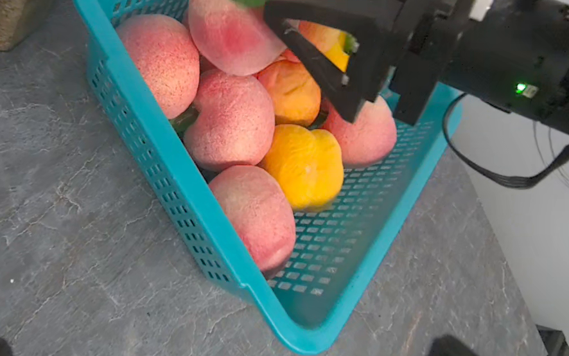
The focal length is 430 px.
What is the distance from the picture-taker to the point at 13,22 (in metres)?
0.244

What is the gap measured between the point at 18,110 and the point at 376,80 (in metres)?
0.236

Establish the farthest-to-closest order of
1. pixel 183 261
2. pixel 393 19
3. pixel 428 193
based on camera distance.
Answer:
pixel 428 193 > pixel 183 261 > pixel 393 19

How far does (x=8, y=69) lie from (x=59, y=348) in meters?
0.178

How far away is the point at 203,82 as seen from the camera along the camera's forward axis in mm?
319

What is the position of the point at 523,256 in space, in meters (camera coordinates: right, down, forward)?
(0.350, 0.102, 0.732)

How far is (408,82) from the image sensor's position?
0.753 ft

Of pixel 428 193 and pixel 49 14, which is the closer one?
pixel 49 14

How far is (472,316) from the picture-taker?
1.958 feet

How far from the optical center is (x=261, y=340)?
14.71 inches

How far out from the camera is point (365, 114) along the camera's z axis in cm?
39.3

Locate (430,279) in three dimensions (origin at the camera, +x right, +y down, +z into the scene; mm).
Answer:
(164, 105, 558)

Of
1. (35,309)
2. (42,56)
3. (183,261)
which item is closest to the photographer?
(35,309)

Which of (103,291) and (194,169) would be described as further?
(103,291)

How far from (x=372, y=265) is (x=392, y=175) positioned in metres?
0.105

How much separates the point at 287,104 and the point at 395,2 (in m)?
0.178

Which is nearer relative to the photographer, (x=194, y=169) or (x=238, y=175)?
(x=194, y=169)

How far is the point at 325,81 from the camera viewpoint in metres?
0.251

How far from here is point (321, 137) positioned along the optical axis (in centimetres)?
36.7

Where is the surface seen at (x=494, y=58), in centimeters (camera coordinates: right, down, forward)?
(10.2, -5.7, 22.6)

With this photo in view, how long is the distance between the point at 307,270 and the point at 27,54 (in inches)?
9.94

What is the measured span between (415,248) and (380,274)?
0.080 metres

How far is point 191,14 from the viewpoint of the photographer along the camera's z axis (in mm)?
286
